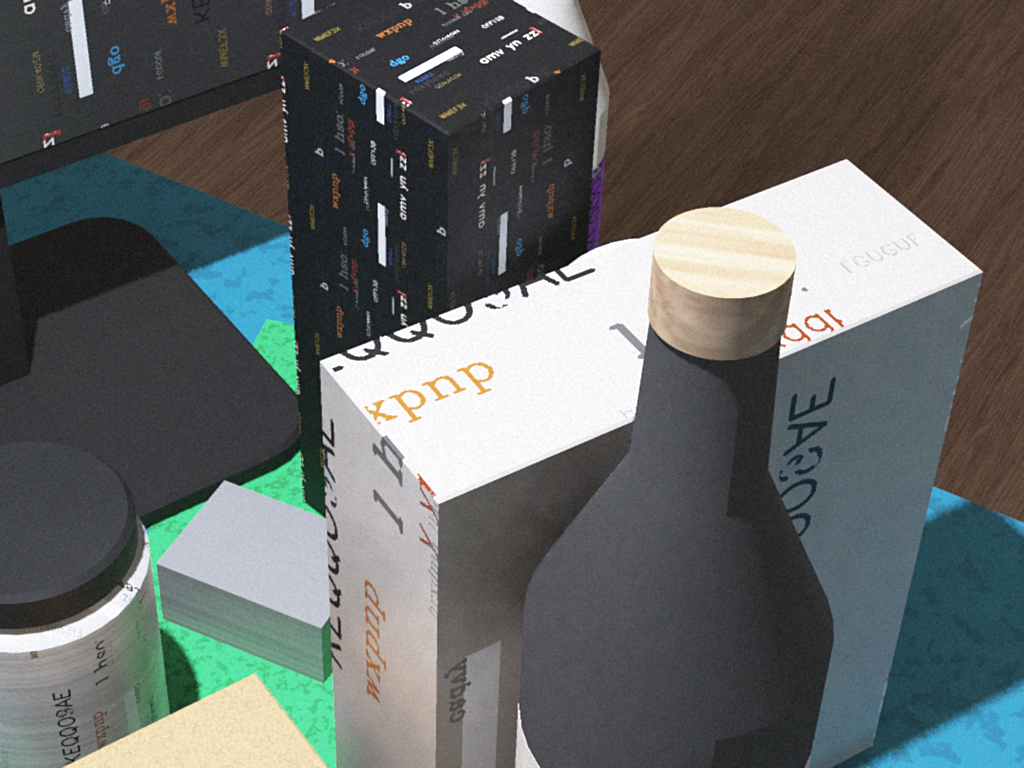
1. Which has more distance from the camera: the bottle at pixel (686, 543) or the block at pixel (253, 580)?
the block
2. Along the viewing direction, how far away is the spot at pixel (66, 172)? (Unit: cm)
95.3cm
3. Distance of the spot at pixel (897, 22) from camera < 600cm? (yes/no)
yes
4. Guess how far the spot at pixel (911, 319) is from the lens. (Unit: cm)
58.3cm
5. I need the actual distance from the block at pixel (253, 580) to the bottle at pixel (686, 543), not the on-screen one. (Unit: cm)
29.0cm
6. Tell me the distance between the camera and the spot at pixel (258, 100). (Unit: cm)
249.1cm
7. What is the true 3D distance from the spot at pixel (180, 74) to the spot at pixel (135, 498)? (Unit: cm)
15.7cm
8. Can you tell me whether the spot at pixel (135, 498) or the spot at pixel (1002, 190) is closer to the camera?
the spot at pixel (135, 498)
